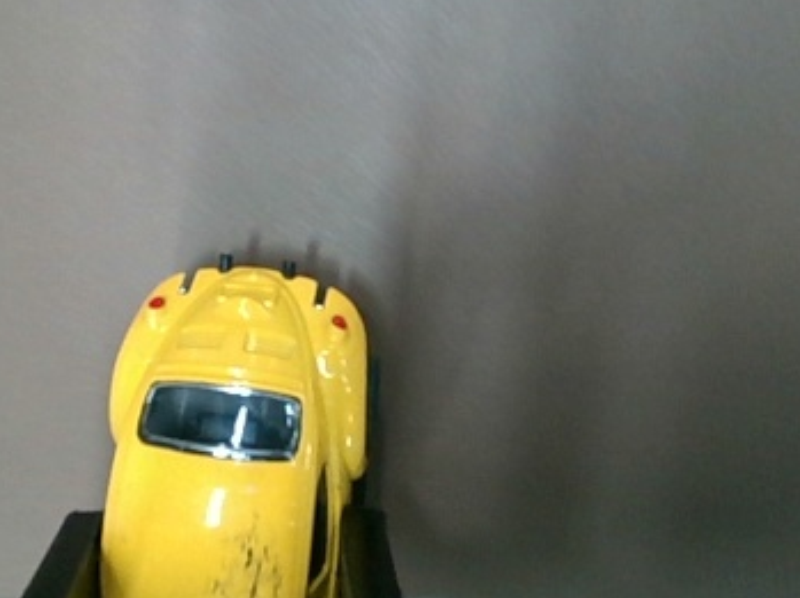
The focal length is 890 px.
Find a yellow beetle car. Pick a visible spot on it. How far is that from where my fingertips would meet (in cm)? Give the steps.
Where the fingertips would meet: at (221, 558), depth ~ 16.4 cm
Yellow beetle car: at (237, 408), depth ~ 14.4 cm
Forward = object depth - fingertip depth = 14.4 - 16.4 = -2.0 cm
Right of the fingertips ~ 0.4 cm
Down from the fingertips ~ -3.2 cm
Distance = sqrt(forward**2 + right**2 + down**2) = sqrt((-2.0)**2 + 0.4**2 + (-3.2)**2) = 3.8 cm
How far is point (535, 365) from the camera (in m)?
0.158
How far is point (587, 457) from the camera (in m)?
0.158
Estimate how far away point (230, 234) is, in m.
0.165
